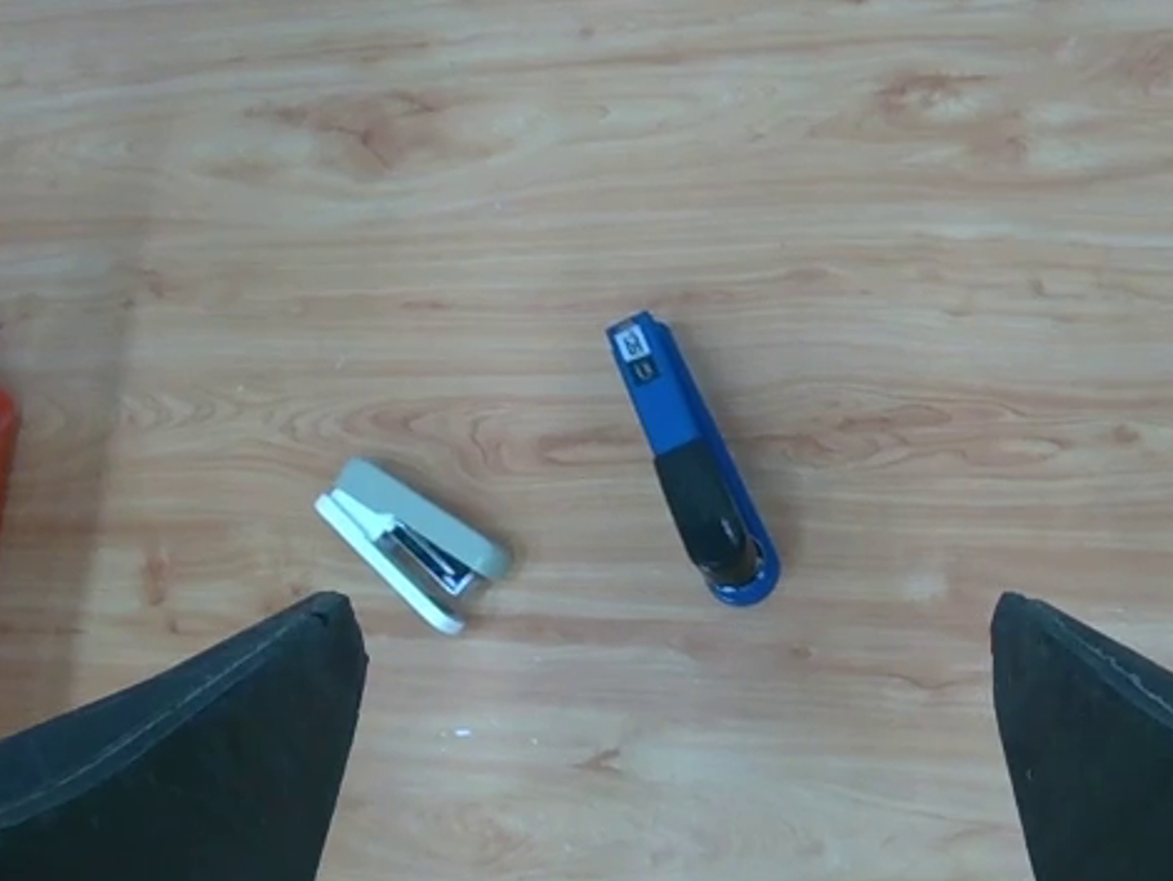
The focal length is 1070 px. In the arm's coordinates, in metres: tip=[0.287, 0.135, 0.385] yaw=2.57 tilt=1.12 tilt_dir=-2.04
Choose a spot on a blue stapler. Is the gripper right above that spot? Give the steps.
Blue stapler: pixel (727, 540)
Going straight down, the gripper lands at: (851, 707)
Offset right in the image ~ -0.046 m
Offset up in the image ~ 0.071 m
Image right, in the arm's axes = (cos(yaw), sin(yaw)) = (cos(2.57), sin(2.57)) = (-0.841, 0.541)
Image up, in the arm's axes = (-sin(yaw), cos(yaw)) = (-0.541, -0.841)
Move = offset right * image right + offset up * image up = -0.046 * (-0.841, 0.541) + 0.071 * (-0.541, -0.841) = (0.000, -0.085) m
Goal = tip + move = (0.287, 0.135) + (0.000, -0.085) = (0.287, 0.050) m
Distance to move = sqrt(0.000**2 + (-0.085)**2) = 0.085 m
Lined up (within 0.02 m)? 0.085 >= 0.02, so no
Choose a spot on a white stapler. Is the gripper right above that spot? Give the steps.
White stapler: pixel (410, 540)
Going straight down, the gripper lands at: (851, 707)
Offset right in the image ~ -0.217 m
Offset up in the image ~ 0.086 m
Image right, in the arm's axes = (cos(yaw), sin(yaw)) = (cos(2.57), sin(2.57)) = (-0.841, 0.541)
Image up, in the arm's axes = (-sin(yaw), cos(yaw)) = (-0.541, -0.841)
Move = offset right * image right + offset up * image up = -0.217 * (-0.841, 0.541) + 0.086 * (-0.541, -0.841) = (0.136, -0.190) m
Goal = tip + move = (0.287, 0.135) + (0.136, -0.190) = (0.423, -0.055) m
Distance to move = sqrt(0.136**2 + (-0.190)**2) = 0.234 m
Lined up (within 0.02 m)? 0.234 >= 0.02, so no
